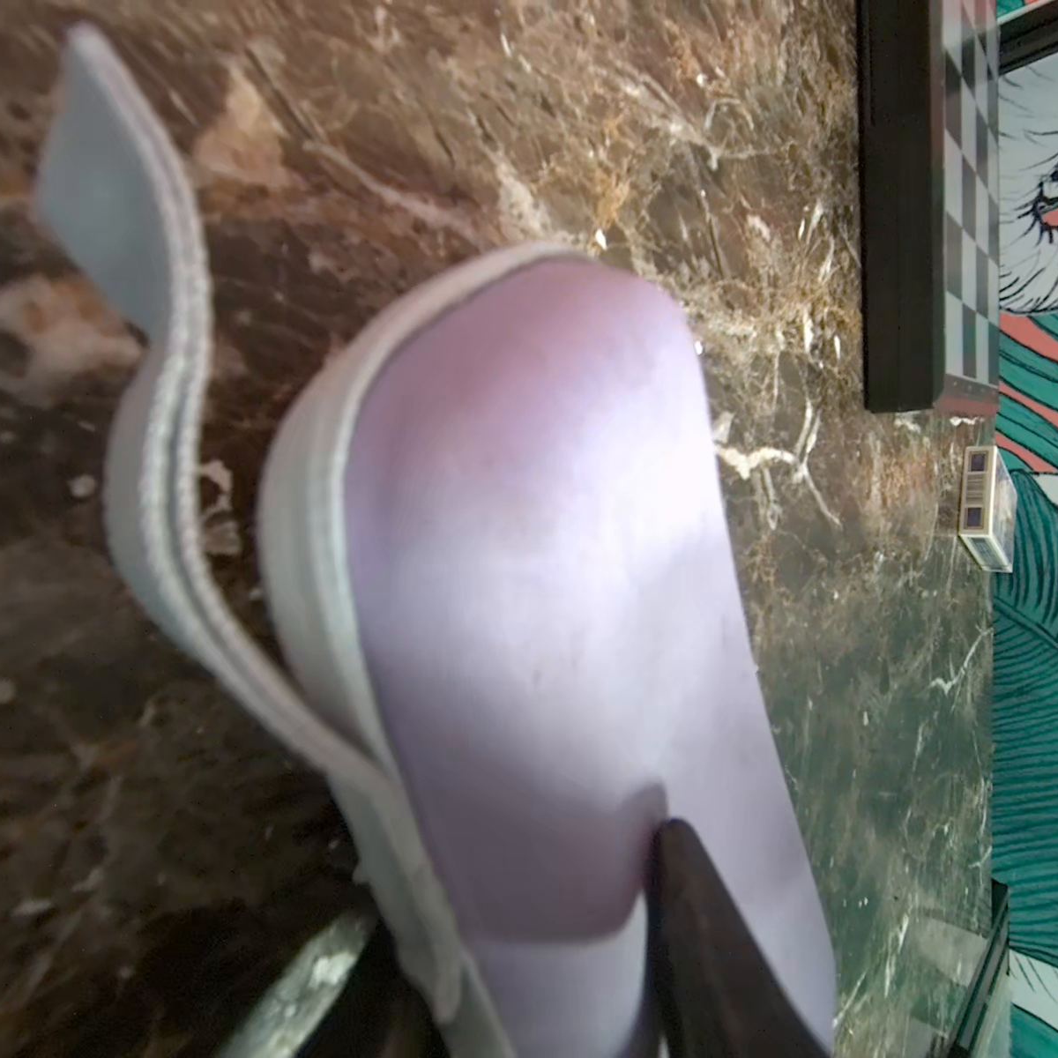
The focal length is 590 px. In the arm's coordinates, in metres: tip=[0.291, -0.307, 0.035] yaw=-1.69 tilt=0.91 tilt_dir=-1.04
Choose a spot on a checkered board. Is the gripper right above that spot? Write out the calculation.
Checkered board: pixel (973, 108)
Spot straight below the gripper: (544, 849)
Error right in the picture ≈ 0.289 m
Error up in the picture ≈ 0.244 m
Picture right, in the arm's axes = (cos(yaw), sin(yaw)) = (cos(-1.69), sin(-1.69)) = (-0.119, -0.993)
Picture up, in the arm's axes = (-sin(yaw), cos(yaw)) = (0.993, -0.119)
Move = error right · picture right + error up · picture up = 0.289 · (-0.119, -0.993) + 0.244 · (0.993, -0.119) = (0.208, -0.316) m
New position = tip + move = (0.291, -0.307) + (0.208, -0.316) = (0.499, -0.623) m
Length of the move = √(0.208² + (-0.316)²) = 0.378 m
Lined up (within 0.02 m)? 0.378 ≥ 0.02, so no
